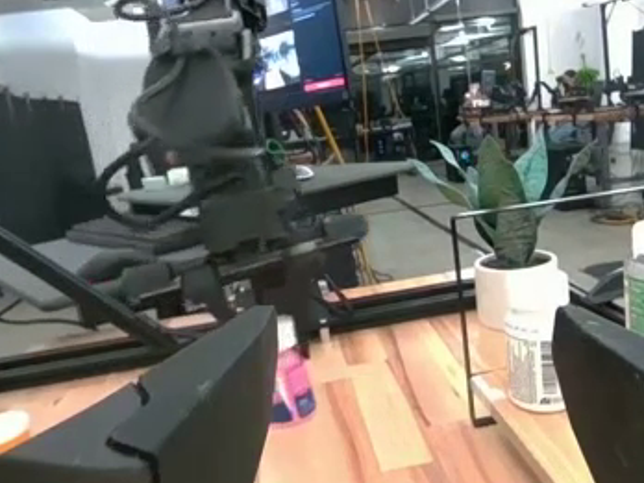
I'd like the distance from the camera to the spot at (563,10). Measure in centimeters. 469.2 cm.
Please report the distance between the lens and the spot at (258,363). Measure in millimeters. 91 mm.
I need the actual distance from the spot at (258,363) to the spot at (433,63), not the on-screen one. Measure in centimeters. 518.0 cm.
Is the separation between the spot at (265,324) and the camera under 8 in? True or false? True.
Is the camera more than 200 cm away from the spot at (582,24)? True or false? True.
